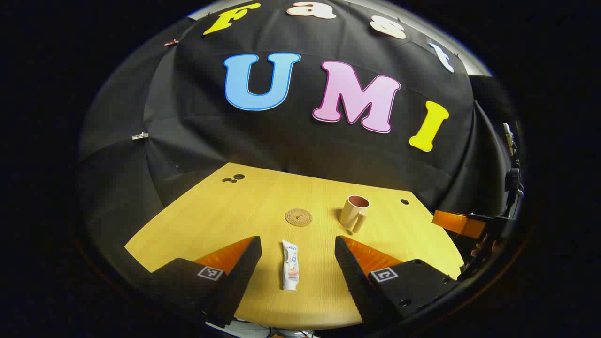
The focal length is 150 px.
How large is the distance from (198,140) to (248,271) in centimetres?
79.7

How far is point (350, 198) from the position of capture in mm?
478

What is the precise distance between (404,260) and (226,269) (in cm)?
48.4

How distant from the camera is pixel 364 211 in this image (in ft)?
1.37

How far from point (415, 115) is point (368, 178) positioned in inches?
17.71

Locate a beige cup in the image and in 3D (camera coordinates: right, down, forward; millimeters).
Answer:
[354, 212], at (164, 135, 433)

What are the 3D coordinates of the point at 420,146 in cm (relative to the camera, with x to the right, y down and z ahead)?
(61.3, -16.0, 58.4)

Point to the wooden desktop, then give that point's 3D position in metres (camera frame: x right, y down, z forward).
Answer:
[225,216], at (-0.245, 0.153, 0.420)

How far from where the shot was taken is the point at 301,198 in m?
0.59

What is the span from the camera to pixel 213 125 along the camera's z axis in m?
0.63

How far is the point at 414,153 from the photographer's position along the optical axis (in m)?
0.61

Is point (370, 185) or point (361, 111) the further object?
point (370, 185)

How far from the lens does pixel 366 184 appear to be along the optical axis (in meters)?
0.76

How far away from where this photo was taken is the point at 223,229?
0.37m

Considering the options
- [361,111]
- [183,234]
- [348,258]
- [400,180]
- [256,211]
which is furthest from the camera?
[400,180]

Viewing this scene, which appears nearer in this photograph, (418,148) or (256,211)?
(256,211)

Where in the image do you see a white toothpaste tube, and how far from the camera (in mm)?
[290,265], 280 mm

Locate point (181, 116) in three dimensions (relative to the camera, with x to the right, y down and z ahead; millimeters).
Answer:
(-630, -345, 546)

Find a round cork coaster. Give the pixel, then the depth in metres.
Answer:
[298,217], 0.485 metres

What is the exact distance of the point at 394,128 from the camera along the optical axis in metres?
0.57

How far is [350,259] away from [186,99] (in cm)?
94.2
